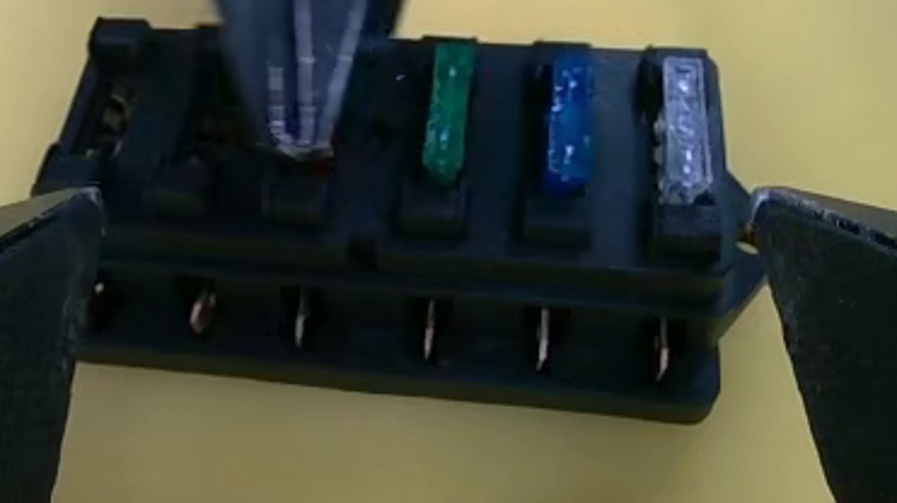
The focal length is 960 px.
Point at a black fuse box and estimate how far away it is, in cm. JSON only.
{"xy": [337, 272], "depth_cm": 11.9}
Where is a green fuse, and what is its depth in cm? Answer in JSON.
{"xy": [455, 54], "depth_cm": 12.4}
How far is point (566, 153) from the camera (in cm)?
11.5
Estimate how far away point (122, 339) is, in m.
0.133
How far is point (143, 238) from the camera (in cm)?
12.1
